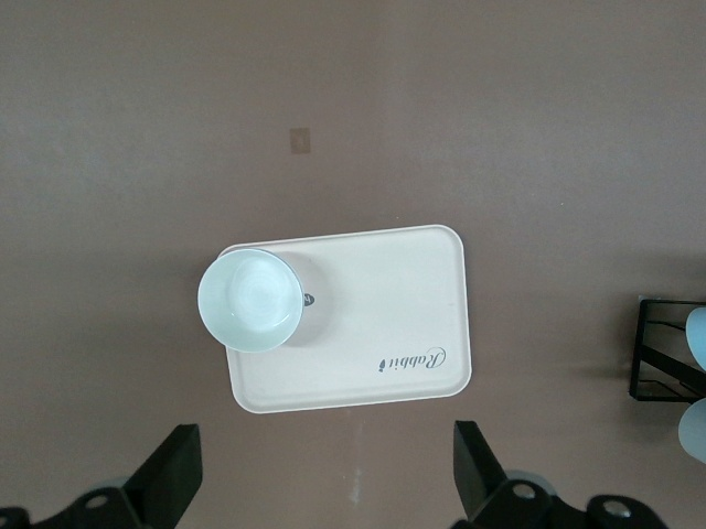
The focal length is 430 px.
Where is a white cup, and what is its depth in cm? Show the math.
Pixel: (250, 294)
Opposite edges: (213, 262), (288, 337)
Span in pixels = √((288 − 213)² + (337 − 262)²) = 106 px
Real span ≈ 12.1 cm
Depth = focal length × real span ÷ span in pixels = 430 × 12.1 ÷ 106 = 49.1 cm
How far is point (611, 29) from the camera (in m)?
0.489
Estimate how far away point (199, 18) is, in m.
0.495
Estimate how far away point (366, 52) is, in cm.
49.7
